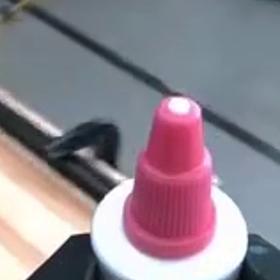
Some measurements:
> From the camera's viewpoint, is the surface at <172, 87> closer in than the surface at <22, 169>?
Nope.
> Which is closer: the surface at <140, 119>, the surface at <161, 130>? Use a full sentence.
Checking the surface at <140, 119> against the surface at <161, 130>, the one with less depth is the surface at <161, 130>.
> Depth-wise, how much farther is the surface at <158, 34> than the surface at <15, 89>? Give it in meters. Use a full sentence.
From the camera, the surface at <158, 34> is more distant than the surface at <15, 89> by 0.49 metres.
> Let me know the depth of the surface at <73, 121>. Give it in meters. Tell me briefly.
The camera depth at the surface at <73, 121> is 1.94 metres.
